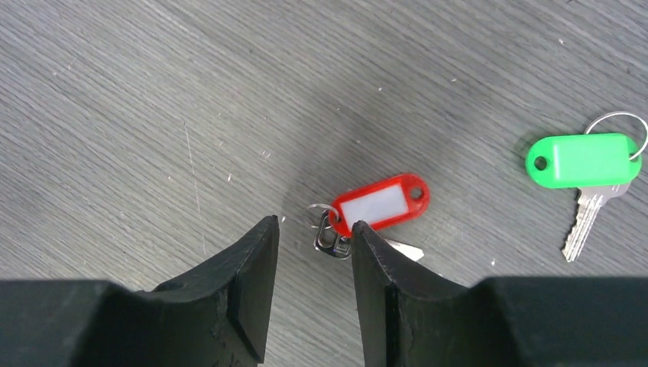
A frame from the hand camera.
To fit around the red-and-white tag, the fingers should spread 21 mm.
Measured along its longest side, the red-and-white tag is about 50 mm.
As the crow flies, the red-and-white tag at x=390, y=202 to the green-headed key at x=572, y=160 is 78 mm.
